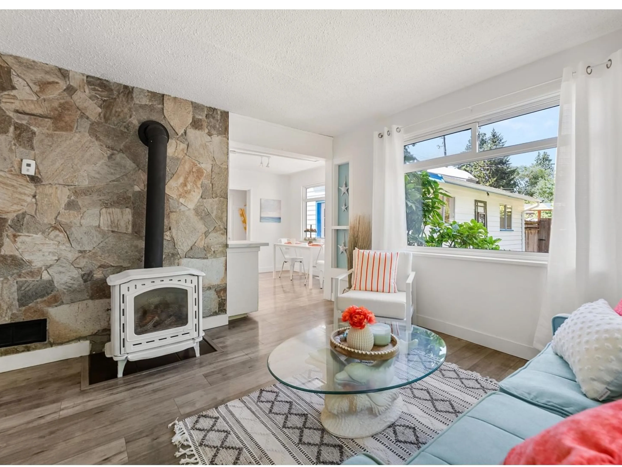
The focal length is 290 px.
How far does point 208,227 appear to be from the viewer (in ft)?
10.8

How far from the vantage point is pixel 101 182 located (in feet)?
8.66

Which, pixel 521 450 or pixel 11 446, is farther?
pixel 11 446

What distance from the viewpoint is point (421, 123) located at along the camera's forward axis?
333 centimetres

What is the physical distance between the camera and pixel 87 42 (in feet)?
6.94

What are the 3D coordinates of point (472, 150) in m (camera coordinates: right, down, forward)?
(1.63, -0.84, 3.03)

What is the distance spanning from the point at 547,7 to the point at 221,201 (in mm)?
3094

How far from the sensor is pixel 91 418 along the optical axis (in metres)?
1.65

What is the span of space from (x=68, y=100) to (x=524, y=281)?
4227mm

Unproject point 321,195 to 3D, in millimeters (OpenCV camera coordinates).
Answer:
(243, -881, 6895)

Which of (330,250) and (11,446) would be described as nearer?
(11,446)

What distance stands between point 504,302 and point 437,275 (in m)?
0.67

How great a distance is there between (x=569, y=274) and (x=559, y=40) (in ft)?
5.67

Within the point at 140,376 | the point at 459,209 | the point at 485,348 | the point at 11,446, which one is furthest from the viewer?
the point at 459,209

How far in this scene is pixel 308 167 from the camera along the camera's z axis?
6732mm

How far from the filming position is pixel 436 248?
3.34 metres

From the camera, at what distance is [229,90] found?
9.61 ft

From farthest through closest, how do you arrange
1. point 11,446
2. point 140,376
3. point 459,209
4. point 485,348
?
point 459,209, point 485,348, point 140,376, point 11,446

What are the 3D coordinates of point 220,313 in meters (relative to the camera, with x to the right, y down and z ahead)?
(-1.04, 0.92, 3.33)

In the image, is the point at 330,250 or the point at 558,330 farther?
the point at 330,250

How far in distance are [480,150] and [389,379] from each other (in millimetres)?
2557

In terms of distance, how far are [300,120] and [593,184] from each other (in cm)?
292

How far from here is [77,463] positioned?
1.33 meters
